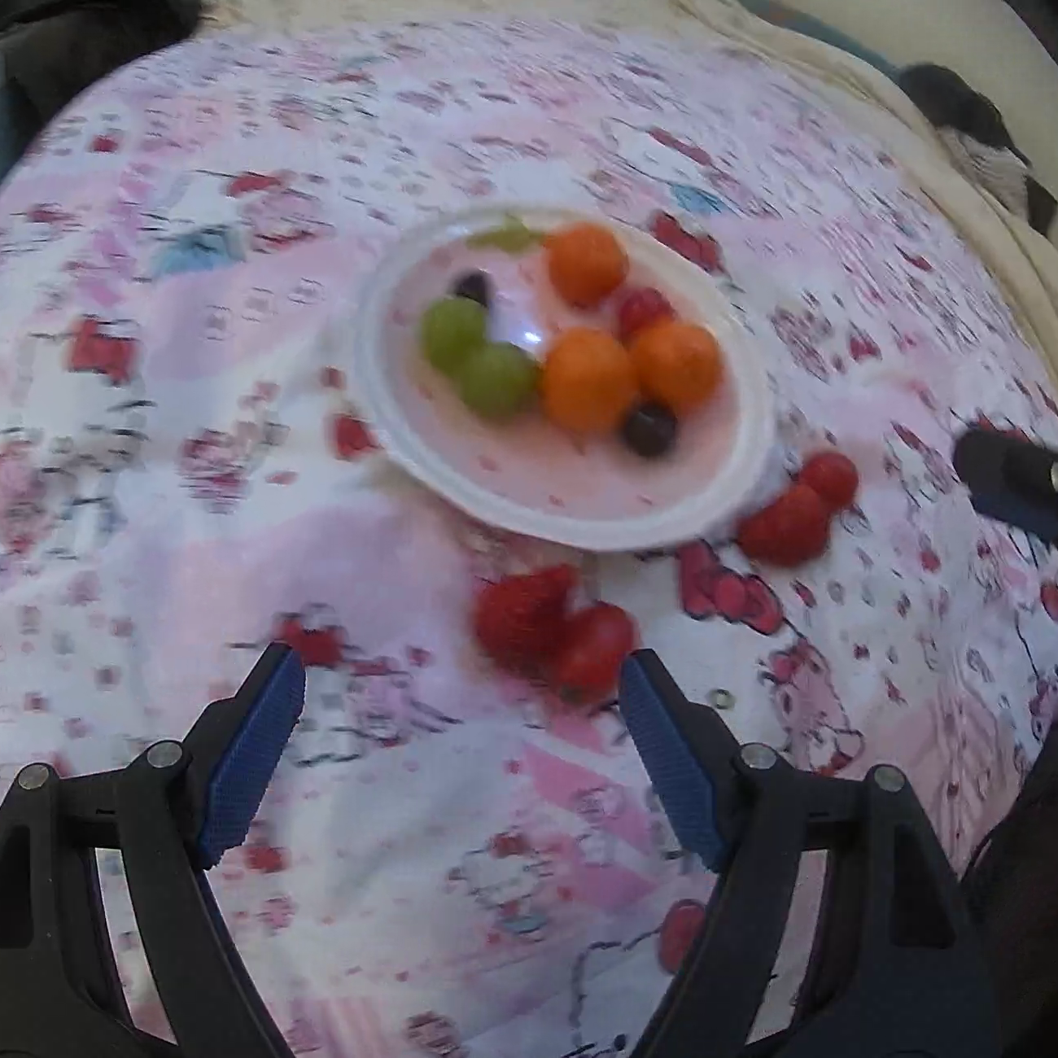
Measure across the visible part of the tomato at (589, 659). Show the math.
Physical size ~ 3.5 cm
Edges: (571, 700), (614, 605)
Apparent size = sqrt((614 - 571)**2 + (700 - 605)**2) = 104 px
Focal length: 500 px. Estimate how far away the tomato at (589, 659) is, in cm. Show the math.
Distance from the camera = focal length * physical size / apparent size = 500 * 3.5 / 104 = 16.8 cm
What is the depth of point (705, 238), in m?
0.241
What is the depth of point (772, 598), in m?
0.180
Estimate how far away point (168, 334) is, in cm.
19.1
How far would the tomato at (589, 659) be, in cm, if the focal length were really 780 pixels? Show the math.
Distance from the camera = focal length * physical size / apparent size = 780 * 3.5 / 104 = 26.2 cm
